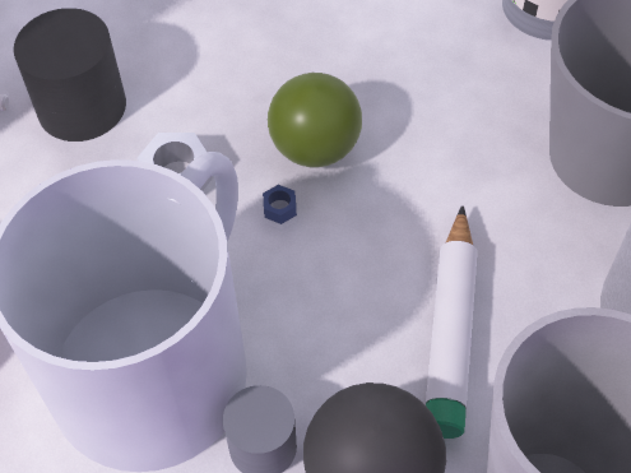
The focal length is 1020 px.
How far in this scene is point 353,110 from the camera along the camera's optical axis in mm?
493

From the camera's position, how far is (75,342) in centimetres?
46.5

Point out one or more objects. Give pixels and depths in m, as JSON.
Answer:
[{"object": "cylinder", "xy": [260, 431], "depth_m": 0.413}, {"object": "nut", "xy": [279, 195], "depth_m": 0.507}, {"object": "mug", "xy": [121, 297], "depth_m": 0.477}, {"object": "ball", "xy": [374, 455], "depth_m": 0.382}]

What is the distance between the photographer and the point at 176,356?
361mm

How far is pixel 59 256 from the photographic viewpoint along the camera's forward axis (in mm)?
426

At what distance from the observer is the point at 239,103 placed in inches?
21.41

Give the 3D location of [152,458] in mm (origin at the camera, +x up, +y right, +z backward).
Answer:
(-92, -68, -424)

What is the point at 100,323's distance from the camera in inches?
18.50

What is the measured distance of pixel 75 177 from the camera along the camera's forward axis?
1.297 ft

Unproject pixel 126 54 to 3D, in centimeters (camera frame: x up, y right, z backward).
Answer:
(10.2, -10.6, -56.4)

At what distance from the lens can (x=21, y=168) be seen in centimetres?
52.3
